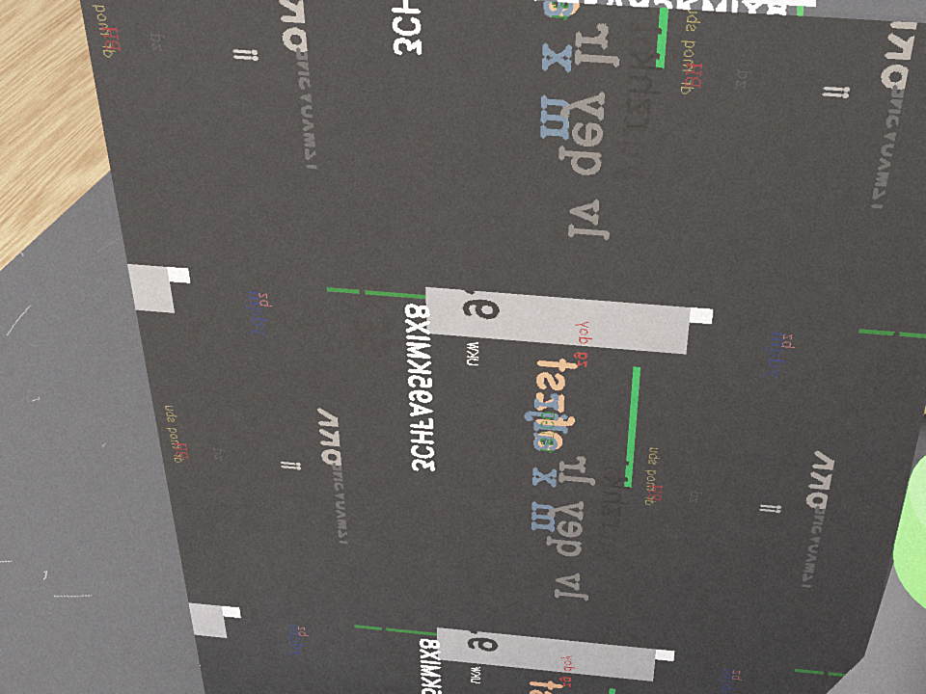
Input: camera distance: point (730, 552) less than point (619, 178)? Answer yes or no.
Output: No.
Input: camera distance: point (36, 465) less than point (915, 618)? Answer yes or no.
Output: No.
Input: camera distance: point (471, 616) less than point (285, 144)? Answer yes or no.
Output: No.
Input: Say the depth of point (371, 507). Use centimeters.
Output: 46.2 cm.
